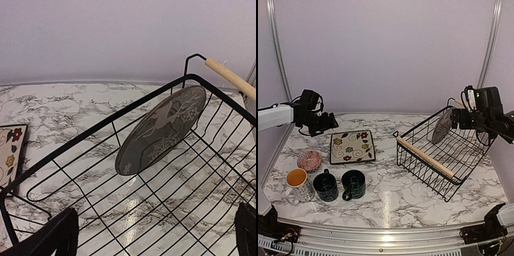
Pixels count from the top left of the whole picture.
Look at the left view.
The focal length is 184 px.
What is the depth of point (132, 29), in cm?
43.0
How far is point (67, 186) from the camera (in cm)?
36.6
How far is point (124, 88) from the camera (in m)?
0.54
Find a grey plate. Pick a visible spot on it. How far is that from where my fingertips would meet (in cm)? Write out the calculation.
Where the fingertips would meet: pixel (155, 219), depth ≈ 9.4 cm
Grey plate: pixel (161, 129), depth ≈ 31.7 cm
Forward = object depth - fingertip depth = 31.7 - 9.4 = 22.3 cm
Right of the fingertips ≈ 1.2 cm
Down from the fingertips ≈ -4.7 cm
Distance = sqrt(forward^2 + right^2 + down^2) = sqrt(22.3^2 + 1.2^2 + (-4.7)^2) = 22.8 cm
